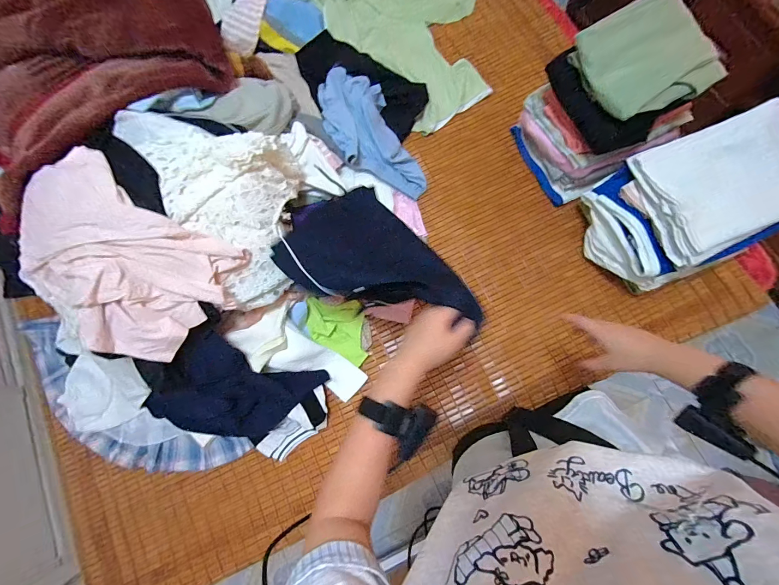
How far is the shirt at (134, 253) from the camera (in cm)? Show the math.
Edge pixels: (33, 174), (230, 309)
Physical size ≈ 40.1 cm
Size in the image = sqrt((230 - 33)^2 + (309 - 174)^2) = 239 px
Focal length ≈ 330 px
Depth = focal length * physical size / size in the image = 330 * 40.1 / 239 = 55.4 cm
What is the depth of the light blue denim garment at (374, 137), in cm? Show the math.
Edge pixels: (339, 66), (405, 195)
Physical size ≈ 37.3 cm
Size in the image = sqrt((405 - 339)^2 + (195 - 66)^2) = 145 px
Depth = focal length * physical size / size in the image = 330 * 37.3 / 145 = 84.9 cm
